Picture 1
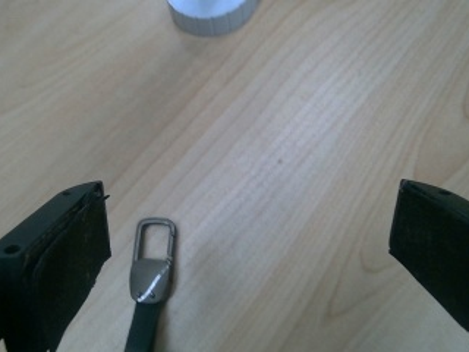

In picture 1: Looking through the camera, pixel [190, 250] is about 0.166m away.
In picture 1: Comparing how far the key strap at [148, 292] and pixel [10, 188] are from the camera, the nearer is the key strap at [148, 292].
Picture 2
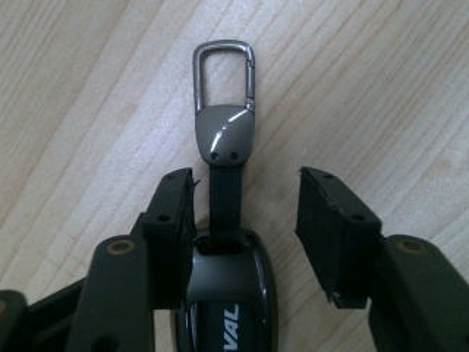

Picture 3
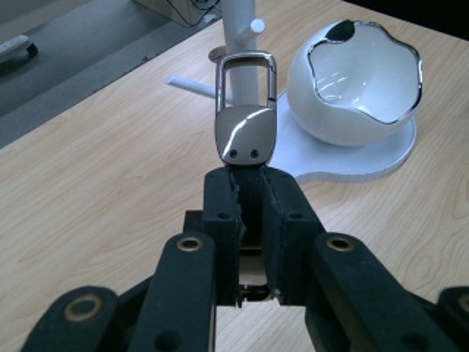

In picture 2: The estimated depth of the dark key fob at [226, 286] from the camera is 0.097m.
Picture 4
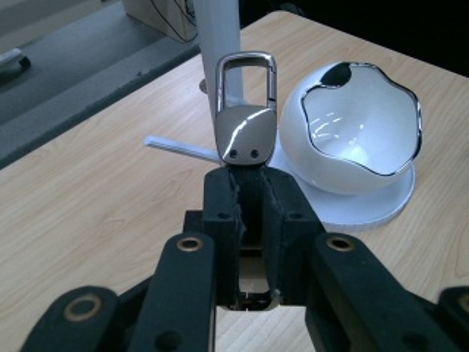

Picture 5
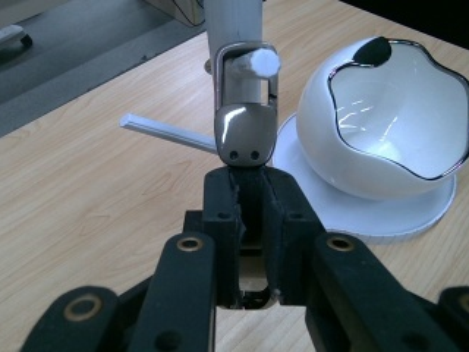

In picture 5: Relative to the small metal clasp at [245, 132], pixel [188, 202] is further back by 0.210m.
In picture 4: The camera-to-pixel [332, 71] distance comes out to 0.305m.
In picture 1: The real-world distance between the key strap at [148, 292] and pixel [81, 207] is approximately 0.090m.
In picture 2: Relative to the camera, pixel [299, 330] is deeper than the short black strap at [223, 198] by 0.031m.
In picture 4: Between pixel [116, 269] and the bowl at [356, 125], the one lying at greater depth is the bowl at [356, 125].
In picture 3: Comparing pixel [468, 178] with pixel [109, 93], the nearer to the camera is pixel [468, 178].
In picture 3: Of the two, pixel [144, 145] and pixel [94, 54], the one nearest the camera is pixel [144, 145].
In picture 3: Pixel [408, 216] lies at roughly 0.327m from the camera.
